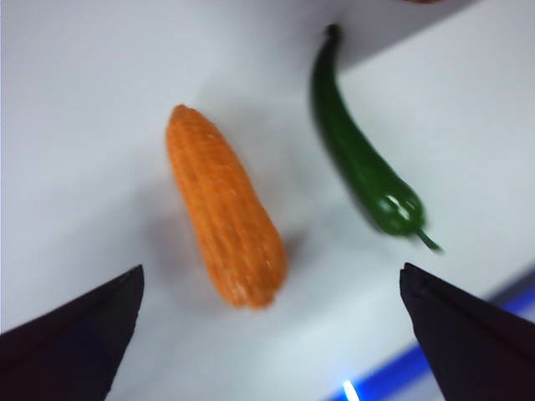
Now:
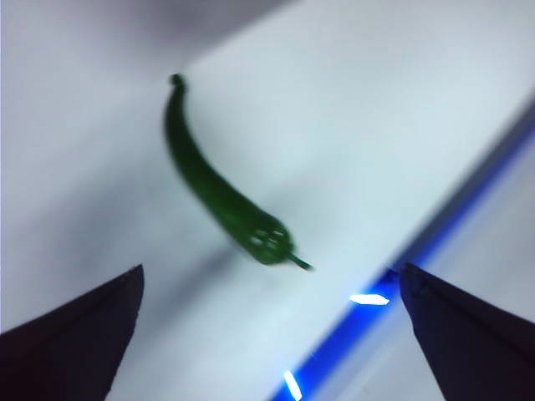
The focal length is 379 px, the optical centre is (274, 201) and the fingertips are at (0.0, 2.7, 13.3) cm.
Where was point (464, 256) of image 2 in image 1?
out of view
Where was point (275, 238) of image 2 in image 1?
[406, 209]
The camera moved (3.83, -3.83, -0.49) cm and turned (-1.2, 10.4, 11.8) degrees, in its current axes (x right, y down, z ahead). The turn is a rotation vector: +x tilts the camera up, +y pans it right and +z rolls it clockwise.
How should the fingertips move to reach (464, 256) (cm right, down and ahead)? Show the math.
Same point in image 1: out of view, so can't triangulate
Estimated depth ≈ 31.4 cm
Right of the camera = (x - centre x) · depth / focal length = (464 - 274) · 31.4 / 379 = 15.7 cm
Down from the camera = (y - centre y) · depth / focal length = (256 - 201) · 31.4 / 379 = 4.6 cm
Offset = (right, down, depth) - fingertips = (15.7, 4.6, 31.4) - (0.0, 2.7, 13.3) = (15.7, 1.9, 18.1) cm
Between the fingers? no
